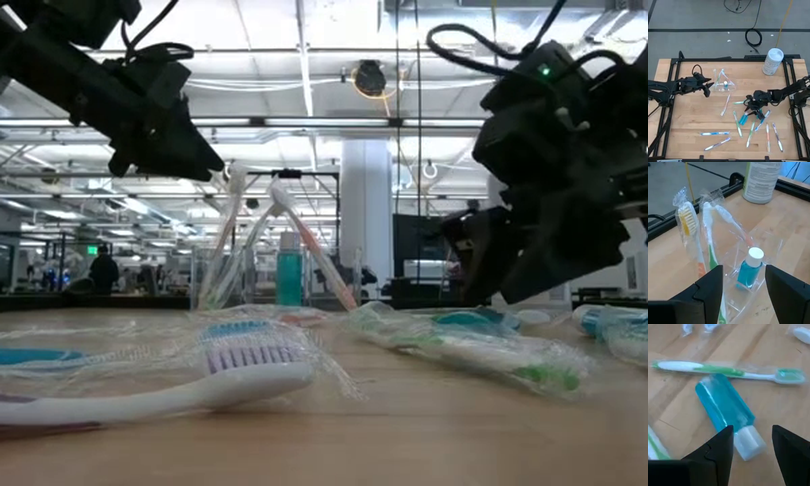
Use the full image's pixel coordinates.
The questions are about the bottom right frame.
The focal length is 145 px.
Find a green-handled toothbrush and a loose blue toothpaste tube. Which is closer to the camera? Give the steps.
Green-handled toothbrush: at (728, 370), depth ≈ 17.1 cm
Loose blue toothpaste tube: at (726, 414), depth ≈ 12.9 cm
Depths: 12.9 < 17.1
Answer: loose blue toothpaste tube
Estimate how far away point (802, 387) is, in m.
0.16
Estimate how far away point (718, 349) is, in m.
0.20
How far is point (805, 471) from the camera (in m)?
0.06
